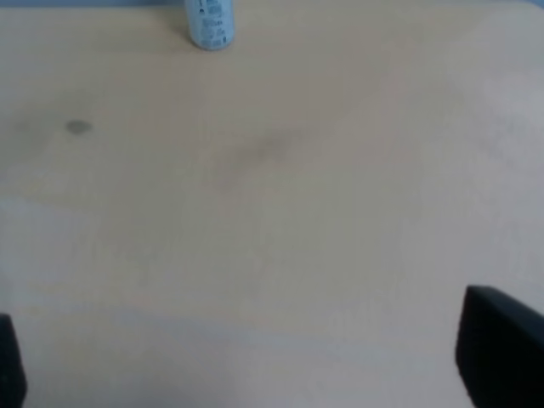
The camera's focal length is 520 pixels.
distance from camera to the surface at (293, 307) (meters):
0.403
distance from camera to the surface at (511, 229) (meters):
0.450
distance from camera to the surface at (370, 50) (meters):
0.596
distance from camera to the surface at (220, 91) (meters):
0.552
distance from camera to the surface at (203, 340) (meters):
0.386
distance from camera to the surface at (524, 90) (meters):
0.558
